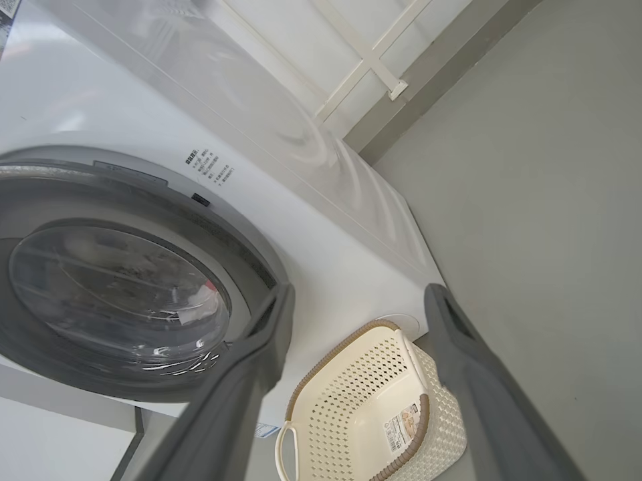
Q: I'm trying to tell which is farther from the camera, the spot at pixel <547, 390> or the spot at pixel <517, 138>.
A: the spot at pixel <517, 138>
B: the spot at pixel <547, 390>
A: A: the spot at pixel <517, 138>
Q: I need to know: is the spot at pixel <114, 49> over 800 millimeters from the camera?
A: Yes
B: No
A: B: No
Q: please estimate depth for the spot at pixel <45, 209>
A: 790 millimeters
B: 1547 millimeters
C: 206 millimeters
D: 404 millimeters
A: D: 404 millimeters
